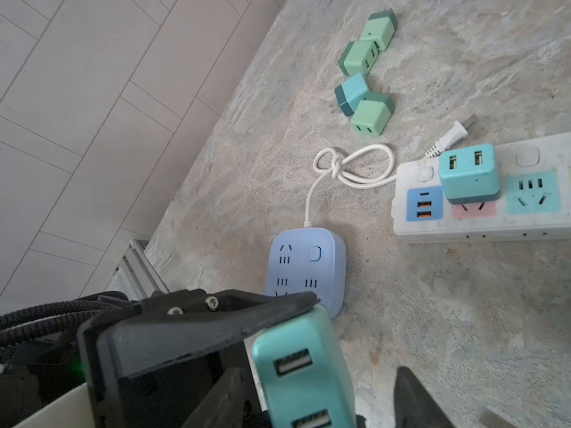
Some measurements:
<question>Determine how far the end effector tips are from the teal plug. [millimetres] Roughly is fine.</question>
<answer>7 mm.</answer>
<question>Sideways distance, fingertips to the small blue power strip? [millimetres] Roughly is fine.</question>
<answer>12 mm left.</answer>
<question>How far ahead of the fingertips, along the approach axis, is the small blue power strip? [millimetres] Roughly is fine.</question>
<answer>215 mm.</answer>
